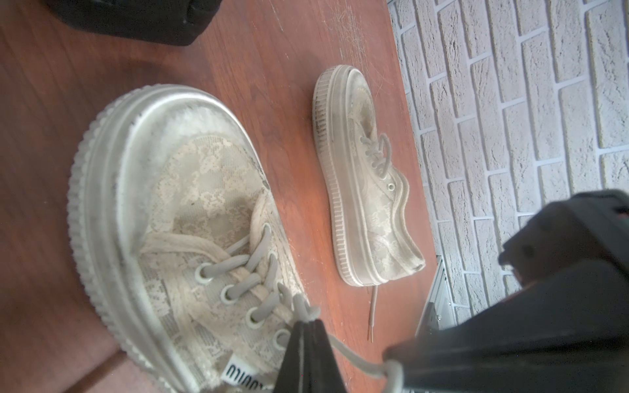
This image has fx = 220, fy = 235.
The forward distance from the fingertips along the gripper's pointing direction to the shoe at (x=376, y=251) is 5.0 inches.
The left-right offset of the shoe at (x=376, y=251) with respect to the end effector is 2.8 inches right.
